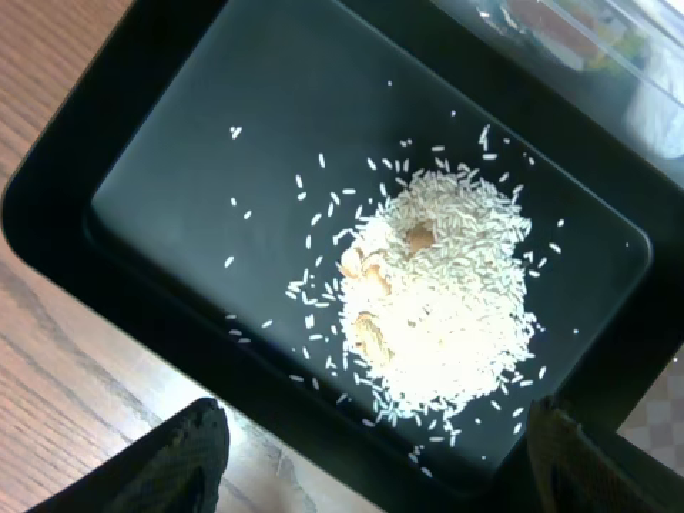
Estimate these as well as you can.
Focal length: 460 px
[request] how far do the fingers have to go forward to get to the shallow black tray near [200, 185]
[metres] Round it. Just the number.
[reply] 0.15
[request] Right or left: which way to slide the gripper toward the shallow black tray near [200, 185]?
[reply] left
